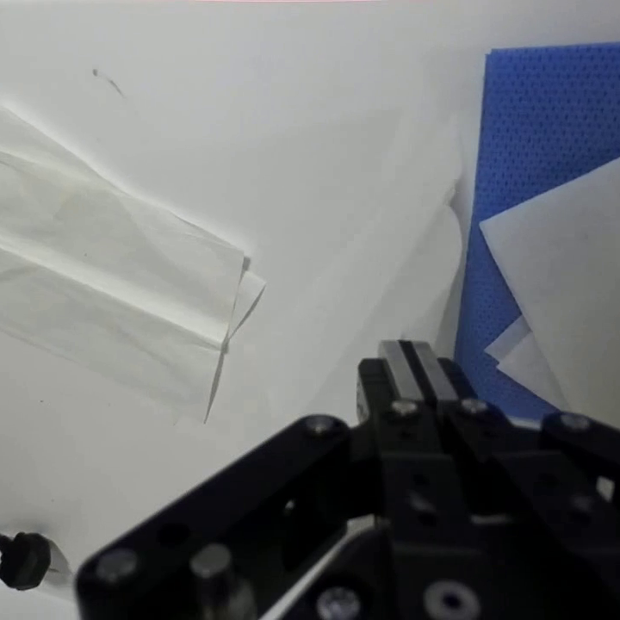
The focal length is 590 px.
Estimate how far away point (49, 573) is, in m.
0.582
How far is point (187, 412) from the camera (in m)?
0.424
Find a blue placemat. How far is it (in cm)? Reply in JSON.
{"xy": [579, 100], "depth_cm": 24.5}
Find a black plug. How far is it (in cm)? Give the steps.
Position in the image: (25, 552)
Opposite edges: (0, 561), (50, 561)
Apparent size = 50 - 0 = 50 px
Actual size: about 4.9 cm
Distance = focal length * actual size / apparent size = 590 * 4.9 / 50 = 57.8 cm
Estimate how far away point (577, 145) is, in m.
0.257
